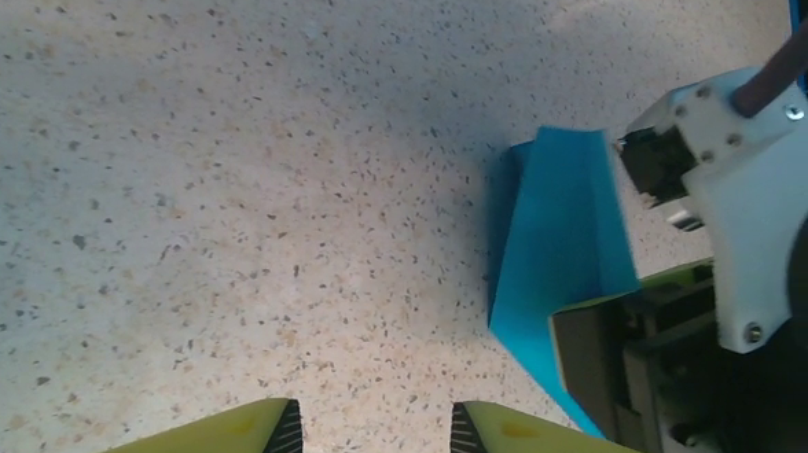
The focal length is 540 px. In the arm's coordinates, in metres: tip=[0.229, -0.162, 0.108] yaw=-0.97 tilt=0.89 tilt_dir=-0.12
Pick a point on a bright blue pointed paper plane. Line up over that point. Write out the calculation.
Bright blue pointed paper plane: at (566, 253)
Where the gripper would land: (182, 371)
Offset right in the image ≈ 0.151 m
Offset up in the image ≈ 0.044 m
Image right, in the arm's axes = (cos(yaw), sin(yaw)) = (cos(-0.97), sin(-0.97)) = (0.565, -0.825)
Image up, in the arm's axes = (-sin(yaw), cos(yaw)) = (0.825, 0.565)
Move = offset right × image right + offset up × image up = 0.151 × (0.565, -0.825) + 0.044 × (0.825, 0.565) = (0.122, -0.100) m
New position = tip + move = (0.229, -0.162) + (0.122, -0.100) = (0.351, -0.262) m
Length of the move = √(0.122² + (-0.100)²) = 0.158 m
Lined up already (within 0.02 m)? 0.158 ≥ 0.02, so no
